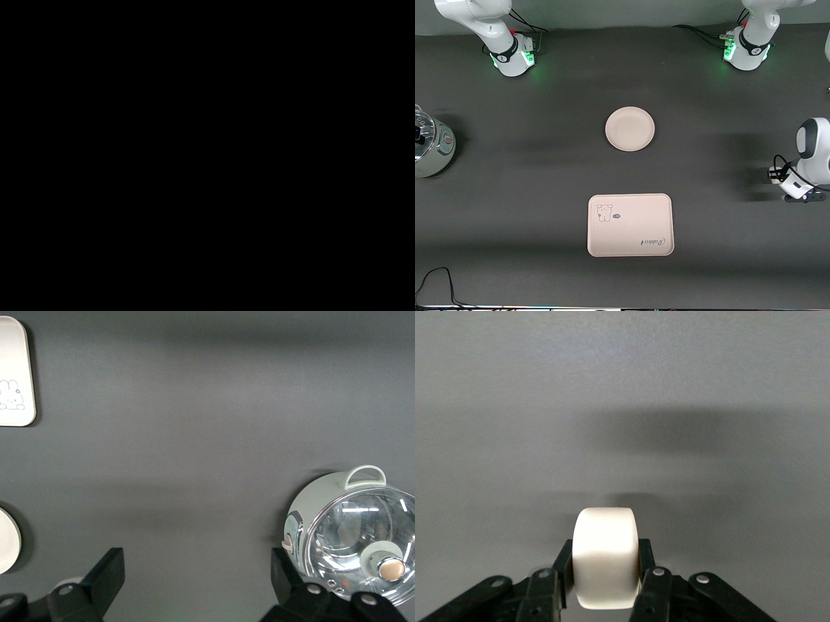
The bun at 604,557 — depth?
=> 5.2 inches
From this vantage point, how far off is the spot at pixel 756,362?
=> 6.4 inches
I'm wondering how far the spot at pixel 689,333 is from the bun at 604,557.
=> 5.7 inches
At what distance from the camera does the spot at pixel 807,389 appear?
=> 6.6 inches
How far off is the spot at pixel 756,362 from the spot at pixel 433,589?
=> 13.8 inches
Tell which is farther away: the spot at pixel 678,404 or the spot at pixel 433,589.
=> The spot at pixel 433,589
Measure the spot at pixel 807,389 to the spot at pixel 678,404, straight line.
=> 3.4 inches
